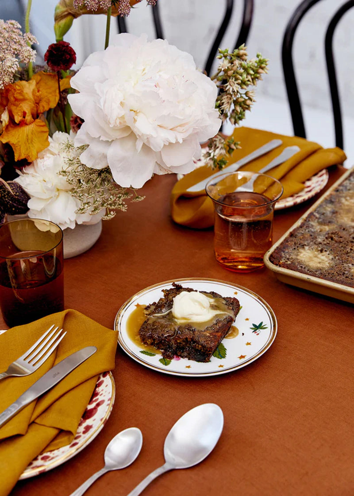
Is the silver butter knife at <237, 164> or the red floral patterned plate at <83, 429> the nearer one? the red floral patterned plate
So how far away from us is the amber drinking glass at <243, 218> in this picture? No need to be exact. 36 inches
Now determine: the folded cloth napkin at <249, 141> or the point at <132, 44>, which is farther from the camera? the folded cloth napkin at <249, 141>
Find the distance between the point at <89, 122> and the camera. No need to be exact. 32 inches
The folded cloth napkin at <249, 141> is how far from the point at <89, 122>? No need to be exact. 17 inches
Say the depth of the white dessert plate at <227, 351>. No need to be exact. 32 inches
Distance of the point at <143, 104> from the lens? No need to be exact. 32 inches
